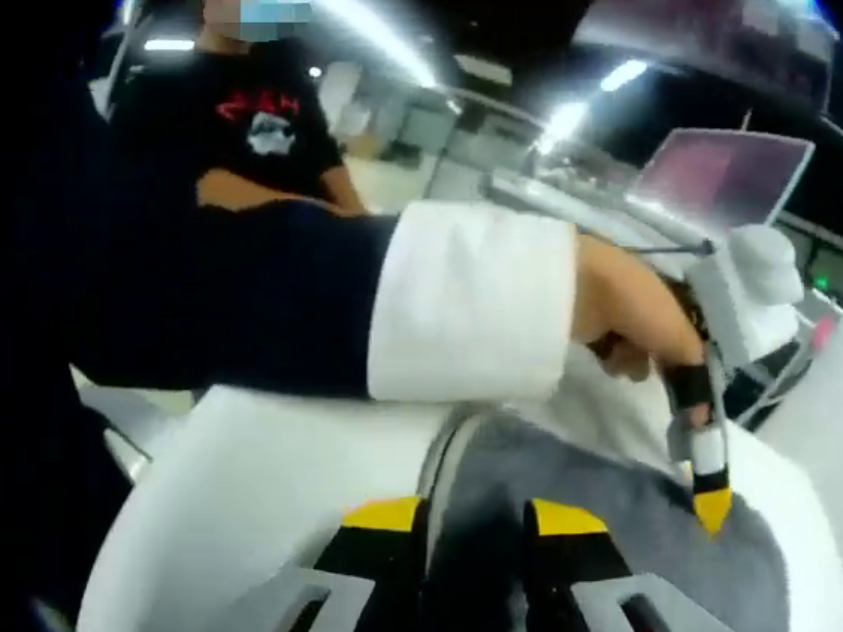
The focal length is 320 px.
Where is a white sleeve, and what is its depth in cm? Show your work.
Position in the image: (473, 305)
Edges: (375, 298), (571, 309)
Size in pixels = sqrt((571 - 375)^2 + (309 - 298)^2) = 196 px
Physical size ≈ 8.1 cm
Depth = focal length * physical size / size in pixels = 320 * 8.1 / 196 = 13.2 cm
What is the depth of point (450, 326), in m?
0.127
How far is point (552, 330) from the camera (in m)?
0.127
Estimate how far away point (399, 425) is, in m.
0.161
